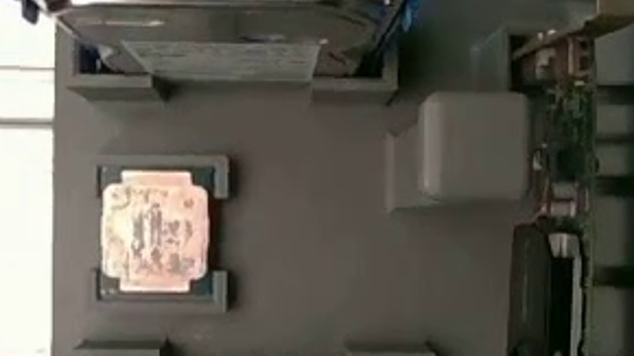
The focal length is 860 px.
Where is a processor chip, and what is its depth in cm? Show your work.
Location: (151, 208)
Edge pixels: (155, 171), (155, 291)
Size in the image = 291 − 171 = 120 px
Real size ≈ 4.9 cm
Distance from the camera = focal length × real size ÷ size in the image = 860 × 4.9 ÷ 120 = 35.1 cm
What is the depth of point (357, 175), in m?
0.362
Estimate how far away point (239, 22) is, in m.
0.236
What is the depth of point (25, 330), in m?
0.370
